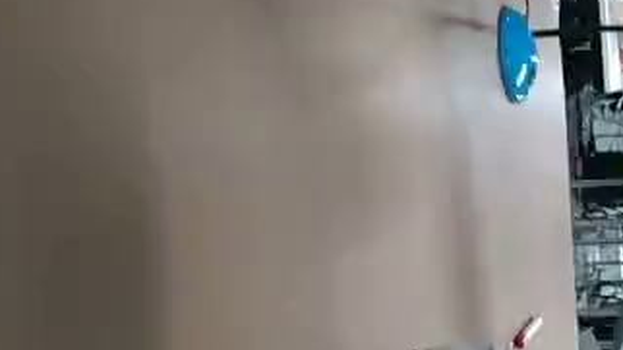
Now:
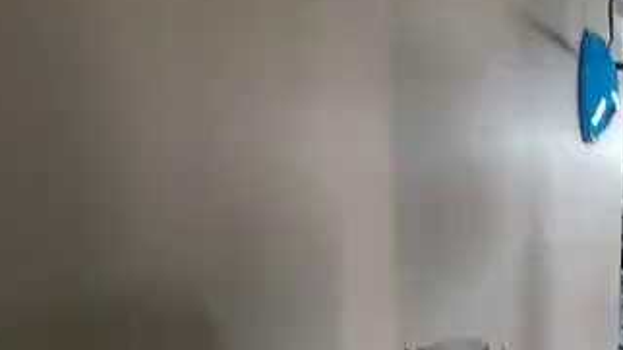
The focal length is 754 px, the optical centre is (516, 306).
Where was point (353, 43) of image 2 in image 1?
[275, 78]
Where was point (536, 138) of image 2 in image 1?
[452, 109]
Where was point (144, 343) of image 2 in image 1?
[163, 273]
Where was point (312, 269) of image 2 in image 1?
[260, 228]
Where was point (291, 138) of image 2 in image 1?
[237, 148]
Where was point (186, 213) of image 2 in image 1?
[178, 202]
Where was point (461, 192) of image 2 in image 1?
[377, 163]
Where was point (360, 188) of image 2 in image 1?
[291, 172]
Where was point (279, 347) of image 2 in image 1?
[243, 276]
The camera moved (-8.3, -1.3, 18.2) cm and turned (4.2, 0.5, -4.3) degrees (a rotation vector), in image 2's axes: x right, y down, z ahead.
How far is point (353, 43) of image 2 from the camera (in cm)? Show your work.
In image 1: (275, 78)
Lens distortion: small
Corrected for the turn = (275, 78) rotated by (-4.2, -0.5, 4.3) degrees = (288, 119)
Disparity in y = 119 - 43 = 76 px
Pixels from centre = 119 - 306 = -187 px
Depth = (focal length * move down - pixels from centre * move ahead) / disparity = (754 * (-1.3) - (-187) * 18.2) / 76 = (-980.2 - (-3403.4)) / 76 = 2423.2 / 76 = 31.9 cm
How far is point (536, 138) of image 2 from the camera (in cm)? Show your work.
In image 1: (452, 109)
Lens distortion: small
Corrected for the turn = (452, 109) rotated by (-4.2, -0.5, 4.3) degrees = (459, 162)
Disparity in x = 459 - 536 = -77 px
Pixels from centre = 459 - 516 = -57 px
Depth = (focal length * move right - pixels from centre * move ahead) / disparity = (754 * (-8.3) - (-57) * 18.2) / (-77) = (-6258.2 - (-1037.4)) / (-77) = -5220.8 / (-77) = 67.8 cm
